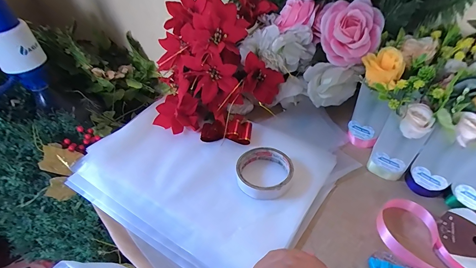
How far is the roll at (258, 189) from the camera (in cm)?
43.2
